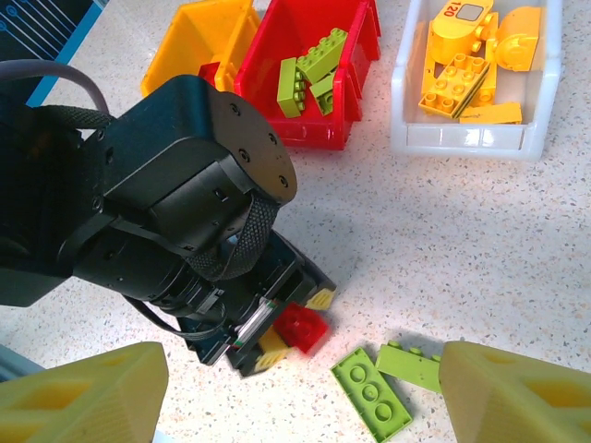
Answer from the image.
Q1. Which side should I shove the yellow lego at (454, 88) from, left or right, so it slides out of the frame across the closer side edge?
A1. left

Q2. If a gradient fades the image to black at its bottom edge, which of the yellow lego at (454, 88) or the light-green plastic brick at (384, 414) would be dimmed more?
A2. the light-green plastic brick

